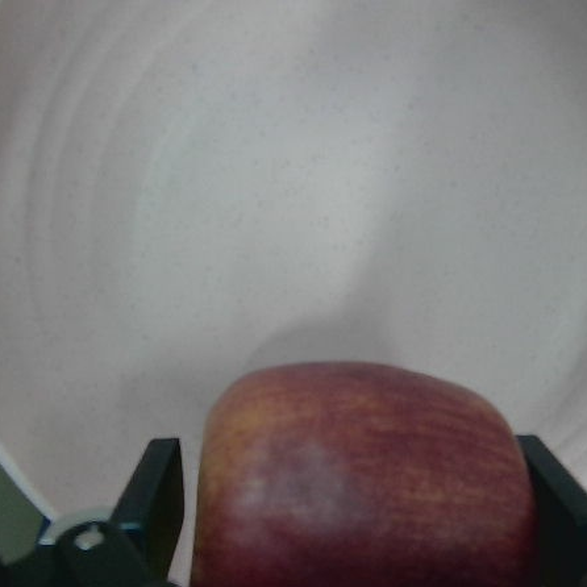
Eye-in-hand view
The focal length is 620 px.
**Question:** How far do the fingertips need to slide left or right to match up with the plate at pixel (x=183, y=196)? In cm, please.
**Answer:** Approximately 3.9 cm left.

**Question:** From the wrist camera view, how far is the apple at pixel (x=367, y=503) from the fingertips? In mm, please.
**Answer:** Around 49 mm, I'd say.

